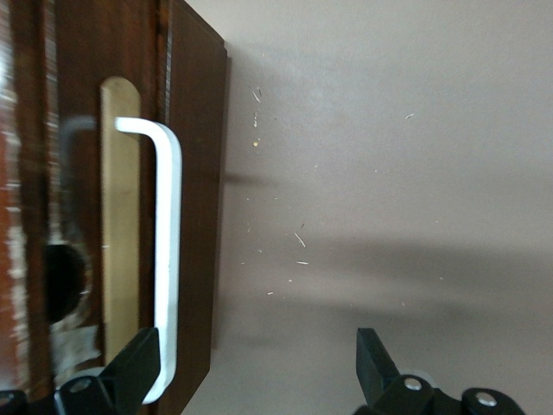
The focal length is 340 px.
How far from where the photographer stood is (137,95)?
7.45 inches

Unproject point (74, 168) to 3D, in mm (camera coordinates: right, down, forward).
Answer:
(-93, -20, 150)

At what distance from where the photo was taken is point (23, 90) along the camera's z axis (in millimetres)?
127

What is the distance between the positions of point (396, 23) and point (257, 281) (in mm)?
267

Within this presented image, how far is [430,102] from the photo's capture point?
0.285m

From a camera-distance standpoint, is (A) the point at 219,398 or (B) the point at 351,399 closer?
(B) the point at 351,399

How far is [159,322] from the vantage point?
7.36 inches

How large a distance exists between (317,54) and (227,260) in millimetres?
214

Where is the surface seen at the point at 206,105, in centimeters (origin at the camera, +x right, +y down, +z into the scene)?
(-6.1, -8.8, 27.8)

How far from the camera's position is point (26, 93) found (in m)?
0.128

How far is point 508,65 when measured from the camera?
0.886 ft

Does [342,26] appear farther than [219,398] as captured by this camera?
No

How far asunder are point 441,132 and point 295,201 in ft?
0.464

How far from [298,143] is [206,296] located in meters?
0.172

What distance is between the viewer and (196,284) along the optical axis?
299 mm

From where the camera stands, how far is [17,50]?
124 millimetres

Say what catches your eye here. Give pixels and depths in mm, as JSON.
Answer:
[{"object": "white bar handle", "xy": [169, 250], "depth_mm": 181}]

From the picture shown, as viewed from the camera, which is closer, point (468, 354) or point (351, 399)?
point (468, 354)
